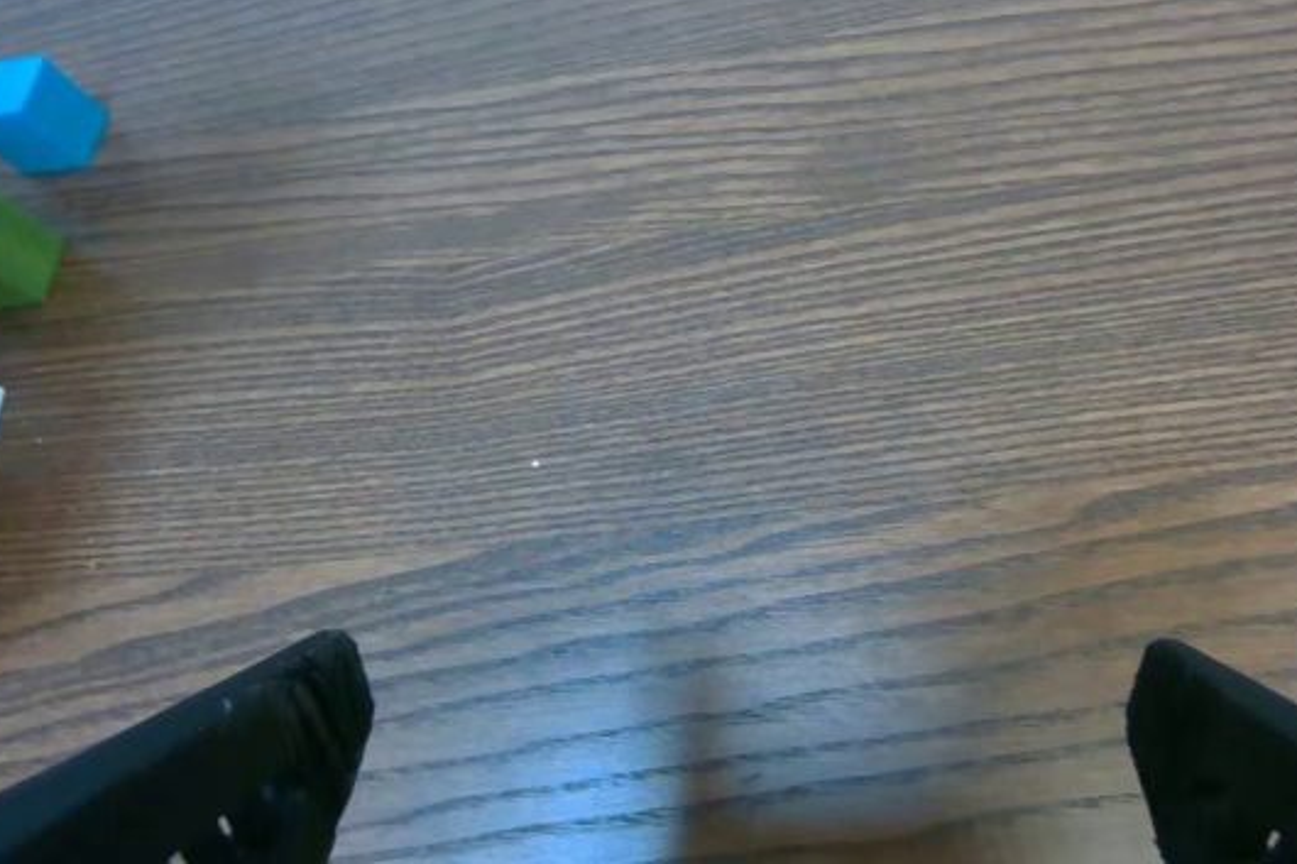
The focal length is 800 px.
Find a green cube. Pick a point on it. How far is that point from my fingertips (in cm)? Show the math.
Where the fingertips would meet: at (745, 678), depth ≈ 9.9 cm
Green cube: at (3, 248), depth ≈ 25.1 cm
Ahead = object depth − fingertip depth = 25.1 − 9.9 = 15.2 cm
Right of the fingertips ≈ -23.3 cm
Down from the fingertips ≈ -8.8 cm
Distance = √(ahead² + right² + down²) = √(15.2² + (-23.3)² + (-8.8)²) = 29.2 cm
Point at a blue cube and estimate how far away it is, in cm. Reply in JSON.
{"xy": [35, 113], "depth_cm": 27.5}
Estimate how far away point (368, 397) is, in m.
0.229
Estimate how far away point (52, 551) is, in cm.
22.3
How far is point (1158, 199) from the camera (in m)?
0.222
